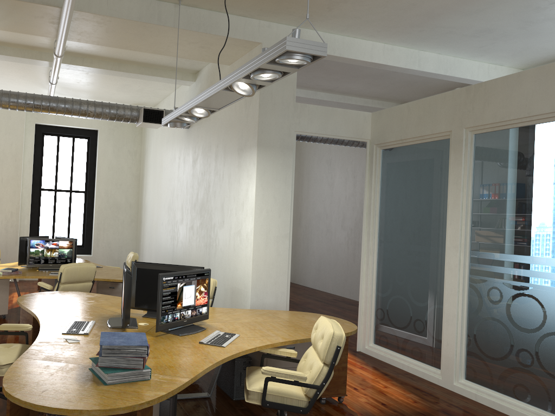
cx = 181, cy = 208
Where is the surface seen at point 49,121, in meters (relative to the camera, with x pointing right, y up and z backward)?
(-3.36, 2.21, -12.19)

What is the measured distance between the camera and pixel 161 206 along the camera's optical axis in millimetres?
10663

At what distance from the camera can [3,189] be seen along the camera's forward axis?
11.6 metres

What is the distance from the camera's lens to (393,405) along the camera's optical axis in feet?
15.9

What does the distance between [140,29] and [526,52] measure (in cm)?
564

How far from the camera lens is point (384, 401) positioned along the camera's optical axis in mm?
4953

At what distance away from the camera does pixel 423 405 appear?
489cm

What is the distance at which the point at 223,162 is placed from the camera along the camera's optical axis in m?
7.42

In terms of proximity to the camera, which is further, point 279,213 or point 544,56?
point 544,56

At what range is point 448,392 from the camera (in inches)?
209

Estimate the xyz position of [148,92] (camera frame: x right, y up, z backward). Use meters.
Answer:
(-0.72, 2.50, -10.45)

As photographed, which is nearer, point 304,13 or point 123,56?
point 304,13

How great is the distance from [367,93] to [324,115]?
3.65 metres

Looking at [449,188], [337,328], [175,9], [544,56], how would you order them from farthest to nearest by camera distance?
[544,56] > [175,9] > [449,188] > [337,328]

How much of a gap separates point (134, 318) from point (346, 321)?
232 centimetres

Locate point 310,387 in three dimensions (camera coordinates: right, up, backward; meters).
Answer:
(0.97, -1.34, -3.59)

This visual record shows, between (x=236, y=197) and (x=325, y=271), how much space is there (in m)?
6.71

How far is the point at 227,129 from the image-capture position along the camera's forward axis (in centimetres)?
732

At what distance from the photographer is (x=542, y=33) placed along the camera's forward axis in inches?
249

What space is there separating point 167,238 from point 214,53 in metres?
4.36

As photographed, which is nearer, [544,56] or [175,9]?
[175,9]

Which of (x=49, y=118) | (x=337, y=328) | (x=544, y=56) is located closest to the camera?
(x=337, y=328)

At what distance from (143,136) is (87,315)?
8.43 meters
